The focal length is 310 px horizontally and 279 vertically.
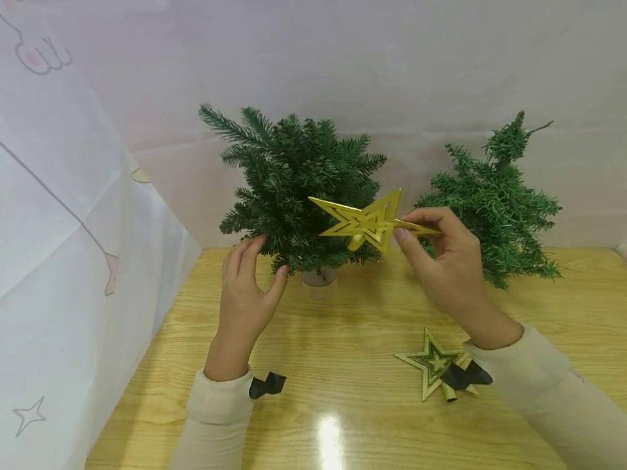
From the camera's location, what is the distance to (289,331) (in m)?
0.600

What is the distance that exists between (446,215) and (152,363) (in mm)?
582

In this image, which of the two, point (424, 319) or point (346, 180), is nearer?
point (346, 180)

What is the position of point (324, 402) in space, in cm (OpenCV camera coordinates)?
(1.7, 29.8, 49.8)

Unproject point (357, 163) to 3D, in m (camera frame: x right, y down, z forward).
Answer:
(0.066, -0.119, 0.464)

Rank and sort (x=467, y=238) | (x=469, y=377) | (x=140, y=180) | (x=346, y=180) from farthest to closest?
(x=140, y=180) → (x=346, y=180) → (x=469, y=377) → (x=467, y=238)

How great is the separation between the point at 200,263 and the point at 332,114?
0.505 metres

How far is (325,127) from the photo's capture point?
41.3 cm

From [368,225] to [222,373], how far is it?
263mm

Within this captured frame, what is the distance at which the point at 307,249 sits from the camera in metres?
0.434

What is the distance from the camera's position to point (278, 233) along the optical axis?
0.435 metres

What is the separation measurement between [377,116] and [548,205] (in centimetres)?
29.6

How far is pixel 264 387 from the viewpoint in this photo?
40.9 centimetres

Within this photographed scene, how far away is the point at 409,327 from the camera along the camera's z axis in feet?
1.908

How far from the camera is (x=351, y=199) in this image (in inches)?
17.73

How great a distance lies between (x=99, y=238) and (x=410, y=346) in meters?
0.533

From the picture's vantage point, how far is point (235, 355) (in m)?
0.386

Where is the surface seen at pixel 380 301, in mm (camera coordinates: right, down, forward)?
(139, 152, 637)

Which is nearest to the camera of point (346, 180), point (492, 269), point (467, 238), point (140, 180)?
point (467, 238)

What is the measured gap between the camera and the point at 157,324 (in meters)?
0.639

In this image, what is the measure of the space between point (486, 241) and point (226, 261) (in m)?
0.384

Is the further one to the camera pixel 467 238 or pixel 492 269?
pixel 492 269
